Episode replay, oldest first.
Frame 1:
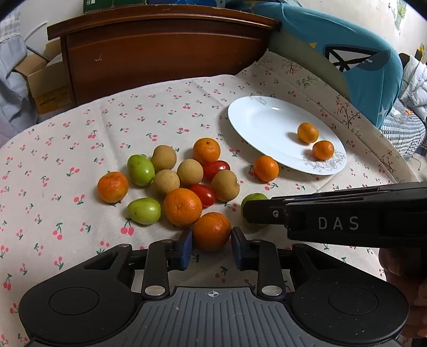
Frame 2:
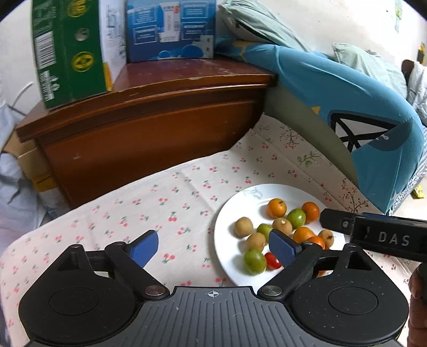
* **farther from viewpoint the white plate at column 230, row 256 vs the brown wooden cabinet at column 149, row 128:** the brown wooden cabinet
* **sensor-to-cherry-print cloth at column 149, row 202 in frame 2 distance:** 31 cm
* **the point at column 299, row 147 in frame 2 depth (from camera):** 33 cm
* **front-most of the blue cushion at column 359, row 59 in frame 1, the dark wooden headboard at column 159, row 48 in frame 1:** the blue cushion
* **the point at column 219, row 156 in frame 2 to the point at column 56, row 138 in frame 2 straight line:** 31 cm
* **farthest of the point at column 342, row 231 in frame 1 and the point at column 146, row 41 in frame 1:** the point at column 146, row 41 in frame 1
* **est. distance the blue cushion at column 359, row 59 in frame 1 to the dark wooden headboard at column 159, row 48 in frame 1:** 38 cm
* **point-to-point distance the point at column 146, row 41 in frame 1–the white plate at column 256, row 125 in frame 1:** 27 cm
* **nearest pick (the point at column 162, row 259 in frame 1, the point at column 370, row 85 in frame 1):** the point at column 162, row 259 in frame 1
